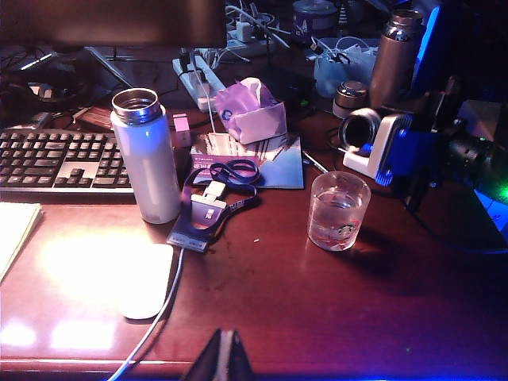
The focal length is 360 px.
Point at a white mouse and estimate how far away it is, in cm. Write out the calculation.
Pixel: (147, 266)
Opposite edges: (120, 277), (168, 284)
Size in pixels = sqrt((168 - 120)^2 + (284 - 277)^2) = 49 px
Actual size ≈ 6.7 cm
Distance = focal length * actual size / size in pixels = 360 * 6.7 / 49 = 49.2 cm
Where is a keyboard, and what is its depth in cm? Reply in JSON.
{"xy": [41, 160], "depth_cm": 61.3}
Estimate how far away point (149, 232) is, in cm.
54.8
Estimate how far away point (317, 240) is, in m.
0.524
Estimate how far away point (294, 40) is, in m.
1.051
